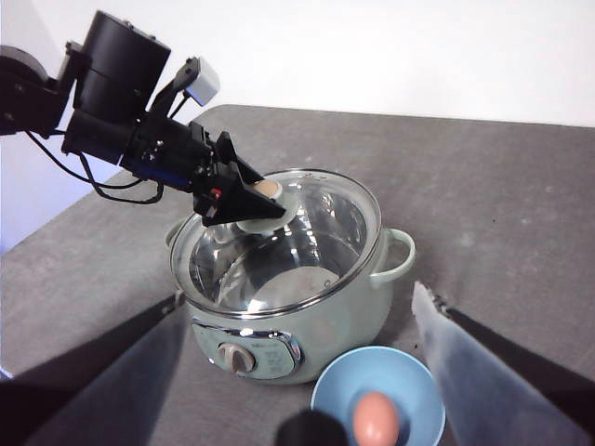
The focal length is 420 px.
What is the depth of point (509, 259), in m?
0.542
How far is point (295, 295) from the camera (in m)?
0.530
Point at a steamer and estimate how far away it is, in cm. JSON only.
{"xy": [344, 316], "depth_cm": 40.4}
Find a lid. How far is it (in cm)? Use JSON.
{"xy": [307, 231], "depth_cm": 53.7}
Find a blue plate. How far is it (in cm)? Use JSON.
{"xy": [335, 394], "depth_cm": 41.6}
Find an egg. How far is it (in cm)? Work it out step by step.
Position in the image: (377, 418)
Edges: (352, 418), (399, 418)
Apparent size = 399 − 352 = 47 px
Physical size ≈ 4.3 cm
Distance from the camera = focal length × physical size ÷ apparent size = 420 × 4.3 ÷ 47 = 38.4 cm
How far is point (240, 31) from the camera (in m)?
0.948
